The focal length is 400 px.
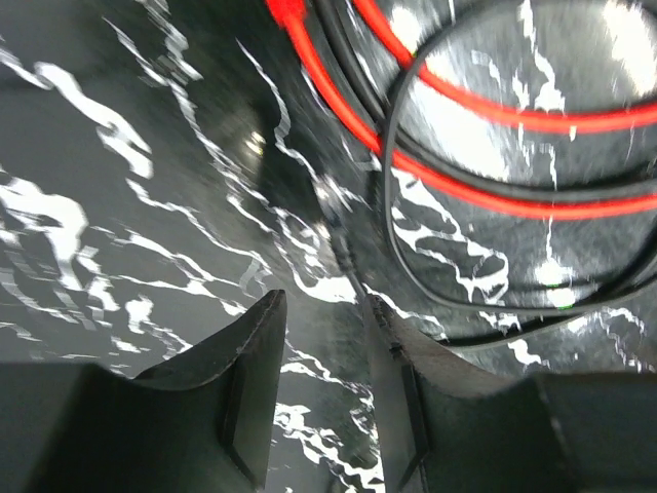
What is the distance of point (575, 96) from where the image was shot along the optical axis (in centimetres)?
16.6

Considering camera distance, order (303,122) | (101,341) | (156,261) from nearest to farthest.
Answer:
(303,122), (156,261), (101,341)

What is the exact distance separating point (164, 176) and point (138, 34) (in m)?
0.055

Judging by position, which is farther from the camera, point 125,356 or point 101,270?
point 125,356

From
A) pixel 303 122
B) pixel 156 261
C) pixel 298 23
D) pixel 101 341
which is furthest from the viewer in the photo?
pixel 101 341

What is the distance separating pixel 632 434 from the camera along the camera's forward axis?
31mm

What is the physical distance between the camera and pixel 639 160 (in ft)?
0.589

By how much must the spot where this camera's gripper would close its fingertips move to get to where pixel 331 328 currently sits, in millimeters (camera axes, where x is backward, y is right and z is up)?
(-66, 2, -22)

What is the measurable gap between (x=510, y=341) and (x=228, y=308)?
0.155 meters

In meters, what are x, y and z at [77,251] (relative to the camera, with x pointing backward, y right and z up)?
(-0.190, -0.121, 0.000)

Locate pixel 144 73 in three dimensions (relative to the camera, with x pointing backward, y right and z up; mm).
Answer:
(-157, -74, 70)

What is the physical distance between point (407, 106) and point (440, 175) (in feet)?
0.112

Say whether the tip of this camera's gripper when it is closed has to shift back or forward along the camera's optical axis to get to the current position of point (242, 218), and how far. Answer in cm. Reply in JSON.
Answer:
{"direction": "forward", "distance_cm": 3.6}

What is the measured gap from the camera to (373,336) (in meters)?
0.126

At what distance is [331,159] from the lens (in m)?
0.175

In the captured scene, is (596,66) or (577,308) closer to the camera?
(596,66)

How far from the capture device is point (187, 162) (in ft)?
0.569

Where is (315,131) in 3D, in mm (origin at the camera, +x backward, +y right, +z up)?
(-169, -6, 50)

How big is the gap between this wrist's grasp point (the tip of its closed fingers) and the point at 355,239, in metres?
0.052

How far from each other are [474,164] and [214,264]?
5.14 inches

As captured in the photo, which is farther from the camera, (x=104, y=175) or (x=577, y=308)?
(x=577, y=308)

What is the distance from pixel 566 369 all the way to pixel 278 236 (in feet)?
0.612

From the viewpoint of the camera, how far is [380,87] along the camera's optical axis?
16.3cm

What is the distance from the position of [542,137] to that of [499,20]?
52 mm

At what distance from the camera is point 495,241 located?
0.641ft

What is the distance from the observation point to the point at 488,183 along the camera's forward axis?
0.595ft

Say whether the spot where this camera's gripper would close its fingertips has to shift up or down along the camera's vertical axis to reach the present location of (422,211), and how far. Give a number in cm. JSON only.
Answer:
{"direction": "up", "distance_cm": 3.8}
